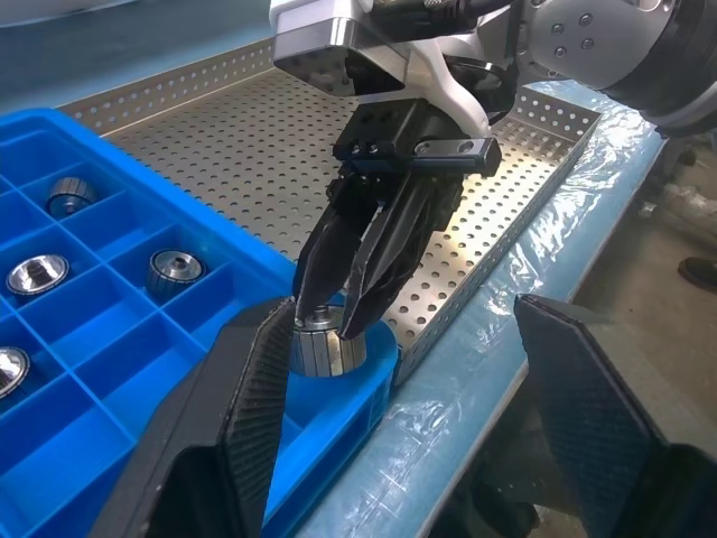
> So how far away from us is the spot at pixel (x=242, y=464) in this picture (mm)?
67
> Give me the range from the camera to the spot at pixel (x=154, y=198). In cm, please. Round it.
30
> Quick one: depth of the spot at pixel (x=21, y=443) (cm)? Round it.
21
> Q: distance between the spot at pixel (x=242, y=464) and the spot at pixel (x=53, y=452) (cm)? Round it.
21
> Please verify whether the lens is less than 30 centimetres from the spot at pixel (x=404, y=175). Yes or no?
yes
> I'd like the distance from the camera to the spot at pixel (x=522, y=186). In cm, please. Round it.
43
